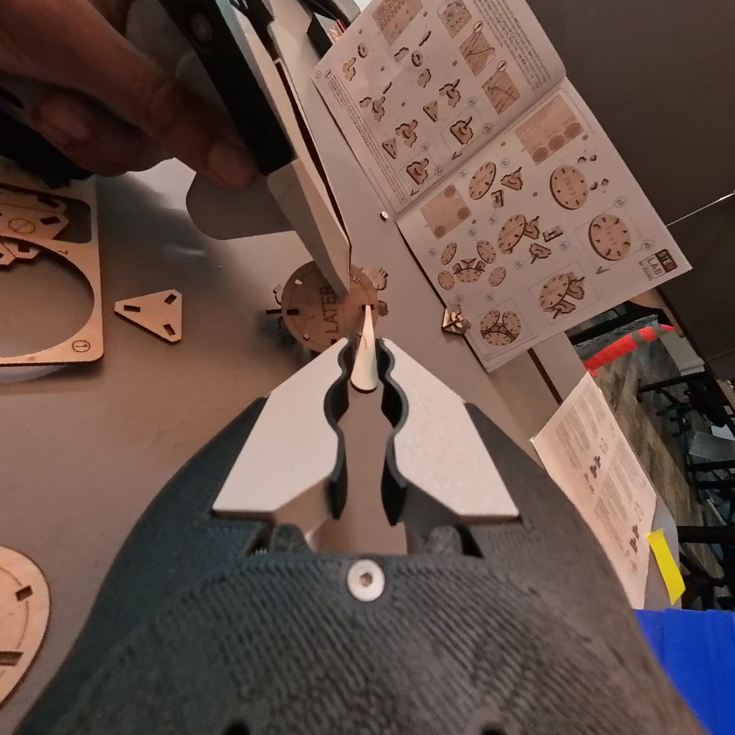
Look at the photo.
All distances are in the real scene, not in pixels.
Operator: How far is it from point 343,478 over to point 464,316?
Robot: 10.6 inches
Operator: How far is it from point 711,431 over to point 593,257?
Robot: 218.1 inches
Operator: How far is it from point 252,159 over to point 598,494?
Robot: 18.7 inches
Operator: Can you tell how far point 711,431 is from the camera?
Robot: 152.0 inches
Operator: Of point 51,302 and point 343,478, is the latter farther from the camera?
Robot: No
